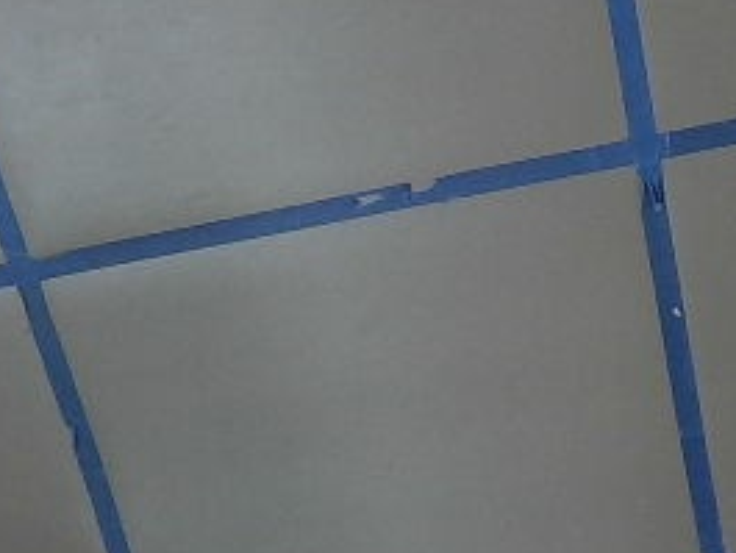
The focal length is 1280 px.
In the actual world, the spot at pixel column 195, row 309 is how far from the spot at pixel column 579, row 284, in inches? 5.9 in
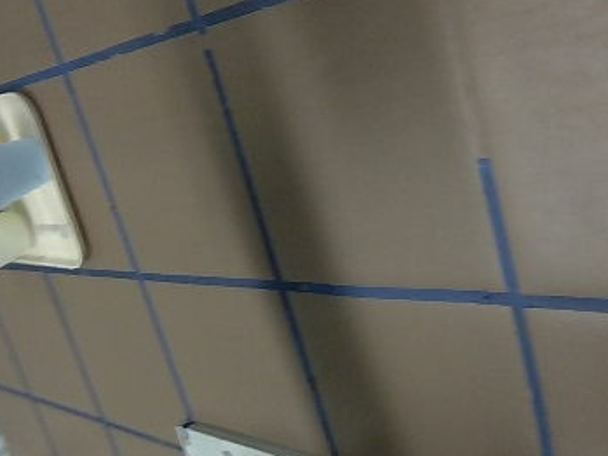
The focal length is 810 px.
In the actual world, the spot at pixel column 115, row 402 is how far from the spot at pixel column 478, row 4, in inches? 31.7 in
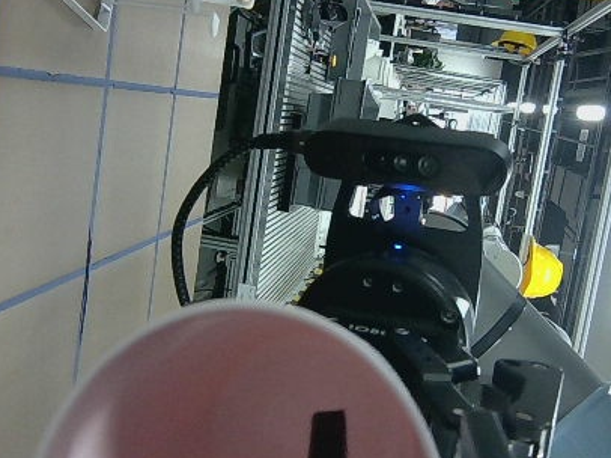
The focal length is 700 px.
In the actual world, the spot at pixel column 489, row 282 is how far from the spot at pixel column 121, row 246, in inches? 28.5 in
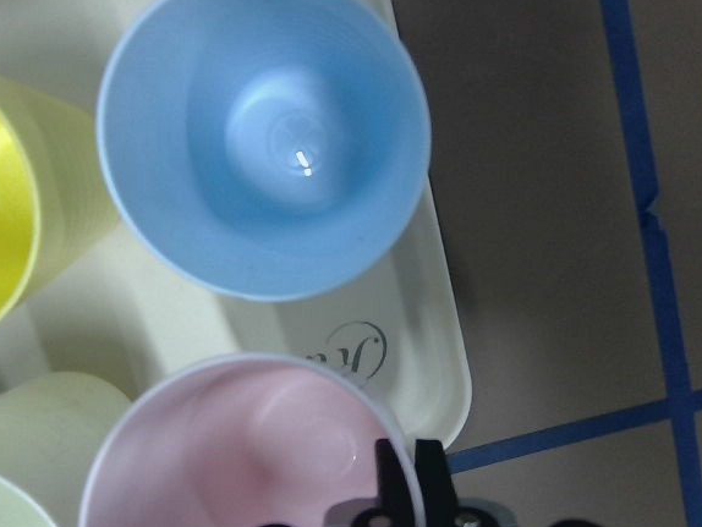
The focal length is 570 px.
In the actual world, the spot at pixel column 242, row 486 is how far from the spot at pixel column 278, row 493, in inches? 0.5 in
